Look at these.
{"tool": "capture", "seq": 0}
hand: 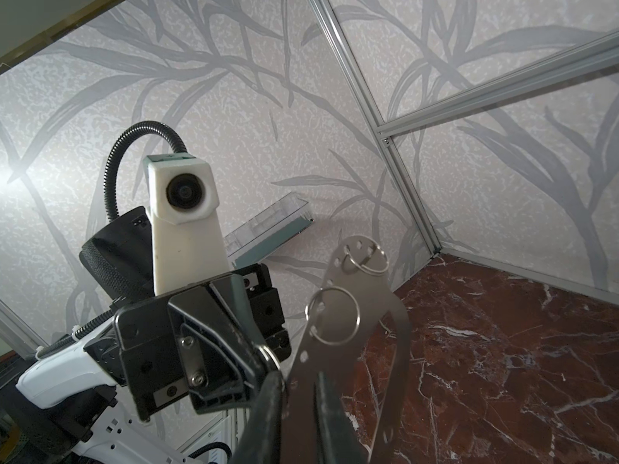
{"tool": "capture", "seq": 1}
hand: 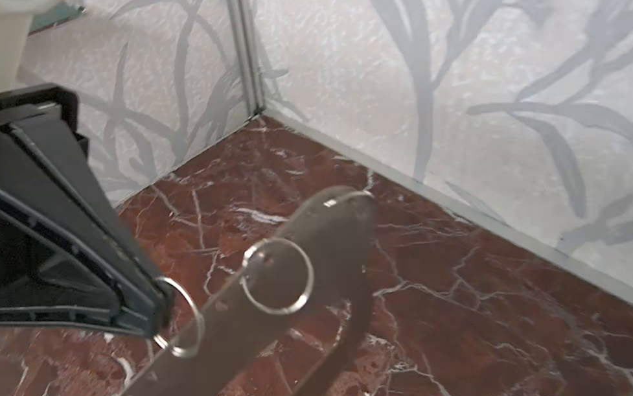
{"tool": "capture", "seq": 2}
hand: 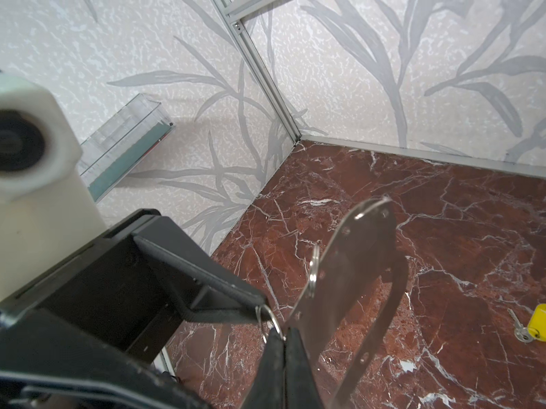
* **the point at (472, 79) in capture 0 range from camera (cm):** 49.3
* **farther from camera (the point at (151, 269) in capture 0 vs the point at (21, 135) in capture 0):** point at (21, 135) in capture 0
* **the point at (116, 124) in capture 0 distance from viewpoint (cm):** 58.8
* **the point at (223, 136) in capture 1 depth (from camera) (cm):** 94.7
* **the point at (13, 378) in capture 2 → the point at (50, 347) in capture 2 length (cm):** 1.0
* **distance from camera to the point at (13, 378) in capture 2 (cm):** 7.3
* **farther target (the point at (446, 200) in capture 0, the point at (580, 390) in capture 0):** point at (446, 200) in capture 0
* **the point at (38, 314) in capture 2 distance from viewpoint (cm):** 8.7
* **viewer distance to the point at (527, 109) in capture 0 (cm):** 45.4
